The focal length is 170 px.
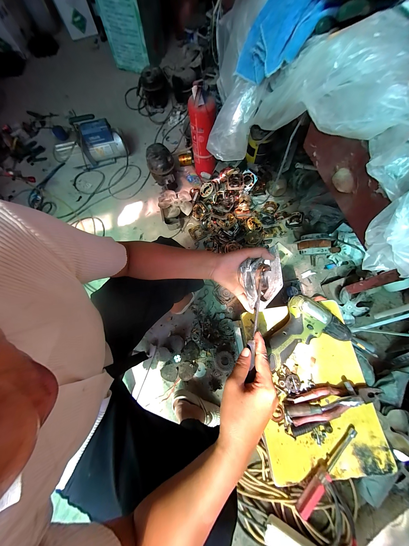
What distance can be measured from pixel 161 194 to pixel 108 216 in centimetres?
33.7

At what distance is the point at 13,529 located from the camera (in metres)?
0.138

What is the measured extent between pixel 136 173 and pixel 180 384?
1.213 meters

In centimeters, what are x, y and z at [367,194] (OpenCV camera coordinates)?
(29.3, -14.1, 31.3)

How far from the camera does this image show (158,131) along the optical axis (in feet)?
3.936

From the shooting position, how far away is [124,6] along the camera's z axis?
1.009 metres

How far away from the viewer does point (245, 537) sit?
2.041 ft

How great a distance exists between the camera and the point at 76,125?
940 mm

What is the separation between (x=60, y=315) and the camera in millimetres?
218

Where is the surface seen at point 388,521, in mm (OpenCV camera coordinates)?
(673, 905, 638)

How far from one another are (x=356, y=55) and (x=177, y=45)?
2.110 meters

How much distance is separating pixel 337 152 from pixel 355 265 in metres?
0.685

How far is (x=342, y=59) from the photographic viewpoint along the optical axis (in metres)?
0.275

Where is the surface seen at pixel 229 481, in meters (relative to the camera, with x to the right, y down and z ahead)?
(0.031, 0.253, 0.212)

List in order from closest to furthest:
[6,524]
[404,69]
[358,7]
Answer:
[6,524], [404,69], [358,7]

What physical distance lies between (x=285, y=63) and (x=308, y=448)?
778 mm

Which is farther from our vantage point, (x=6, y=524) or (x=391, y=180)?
(x=391, y=180)

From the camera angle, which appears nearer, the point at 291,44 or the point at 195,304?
the point at 291,44

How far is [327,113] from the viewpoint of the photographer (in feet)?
0.974

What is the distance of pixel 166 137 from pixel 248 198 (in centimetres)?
76.9

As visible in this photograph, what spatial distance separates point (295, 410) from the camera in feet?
1.156

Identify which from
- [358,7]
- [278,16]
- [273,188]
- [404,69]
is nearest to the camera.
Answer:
[404,69]

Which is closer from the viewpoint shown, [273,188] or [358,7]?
[358,7]
